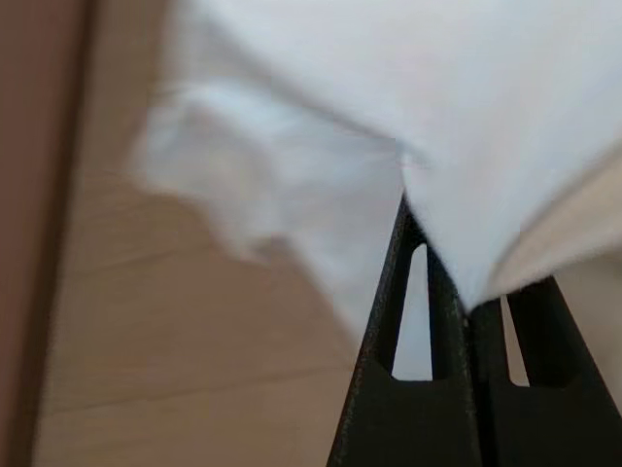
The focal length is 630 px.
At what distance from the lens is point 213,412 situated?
2.677 feet

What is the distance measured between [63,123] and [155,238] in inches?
11.35

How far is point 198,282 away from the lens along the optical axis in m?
0.889

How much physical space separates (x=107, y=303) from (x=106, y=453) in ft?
0.666

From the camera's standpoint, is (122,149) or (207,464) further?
(122,149)

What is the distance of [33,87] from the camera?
103.5 cm

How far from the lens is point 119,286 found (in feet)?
3.080

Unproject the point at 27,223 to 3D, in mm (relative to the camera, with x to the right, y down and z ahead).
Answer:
(-402, -15, 971)

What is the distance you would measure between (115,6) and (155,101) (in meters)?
0.252

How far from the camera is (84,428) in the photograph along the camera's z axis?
88.2 centimetres

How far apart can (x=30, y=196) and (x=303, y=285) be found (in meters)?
0.447

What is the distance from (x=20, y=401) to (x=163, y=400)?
19.8 centimetres

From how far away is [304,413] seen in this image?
76.6 centimetres

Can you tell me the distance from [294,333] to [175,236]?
245mm

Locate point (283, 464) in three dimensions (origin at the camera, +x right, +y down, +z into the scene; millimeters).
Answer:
(-28, 272, 758)

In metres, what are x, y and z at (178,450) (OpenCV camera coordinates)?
(-0.160, 0.270, 0.818)

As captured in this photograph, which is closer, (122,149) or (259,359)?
(259,359)

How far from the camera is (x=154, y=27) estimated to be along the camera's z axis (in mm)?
1119

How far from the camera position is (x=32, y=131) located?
1.016 m

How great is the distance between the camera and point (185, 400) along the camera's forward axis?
837 millimetres
